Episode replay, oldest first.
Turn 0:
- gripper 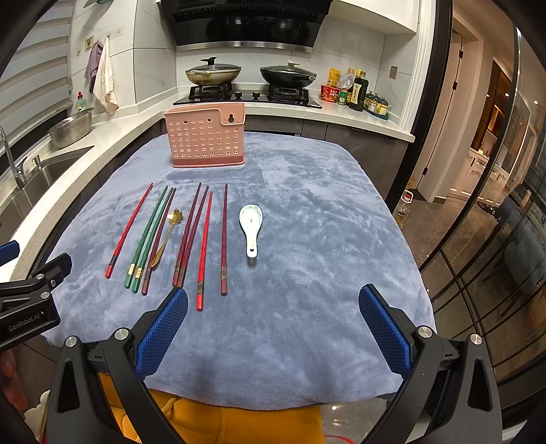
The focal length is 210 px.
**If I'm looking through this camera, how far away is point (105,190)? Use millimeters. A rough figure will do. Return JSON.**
{"result_mm": 398}

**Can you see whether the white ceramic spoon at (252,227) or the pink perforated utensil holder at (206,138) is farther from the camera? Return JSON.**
{"result": "pink perforated utensil holder"}

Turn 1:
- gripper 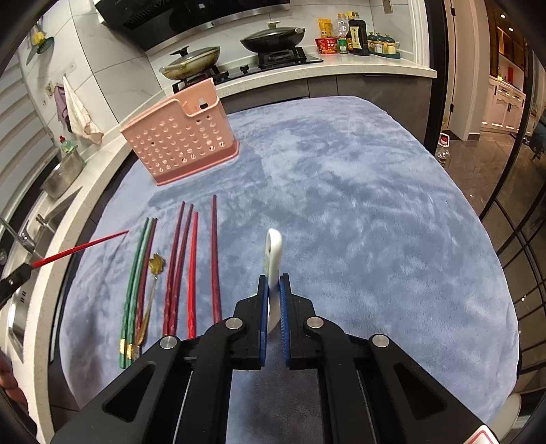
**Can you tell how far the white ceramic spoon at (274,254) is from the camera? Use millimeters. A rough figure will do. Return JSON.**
{"result_mm": 107}

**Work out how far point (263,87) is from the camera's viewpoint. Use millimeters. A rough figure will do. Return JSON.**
{"result_mm": 670}

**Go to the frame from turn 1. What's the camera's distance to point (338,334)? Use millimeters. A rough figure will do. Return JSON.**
{"result_mm": 66}

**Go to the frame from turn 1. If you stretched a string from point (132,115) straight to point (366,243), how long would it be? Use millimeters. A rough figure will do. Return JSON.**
{"result_mm": 1112}

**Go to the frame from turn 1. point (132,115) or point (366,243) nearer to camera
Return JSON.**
{"result": "point (366,243)"}

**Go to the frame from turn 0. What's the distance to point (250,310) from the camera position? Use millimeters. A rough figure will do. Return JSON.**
{"result_mm": 240}

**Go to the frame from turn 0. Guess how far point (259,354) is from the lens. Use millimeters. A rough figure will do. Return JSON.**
{"result_mm": 200}

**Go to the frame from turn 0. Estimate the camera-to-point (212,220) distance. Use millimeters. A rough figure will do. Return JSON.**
{"result_mm": 346}

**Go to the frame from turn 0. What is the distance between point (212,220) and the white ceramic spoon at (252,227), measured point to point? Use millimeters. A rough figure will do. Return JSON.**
{"result_mm": 71}

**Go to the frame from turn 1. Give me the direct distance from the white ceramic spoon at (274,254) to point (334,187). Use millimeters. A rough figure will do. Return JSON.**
{"result_mm": 171}

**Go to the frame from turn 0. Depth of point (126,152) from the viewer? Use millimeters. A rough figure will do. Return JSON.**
{"result_mm": 580}

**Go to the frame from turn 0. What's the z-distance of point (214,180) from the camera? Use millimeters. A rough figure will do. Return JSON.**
{"result_mm": 429}

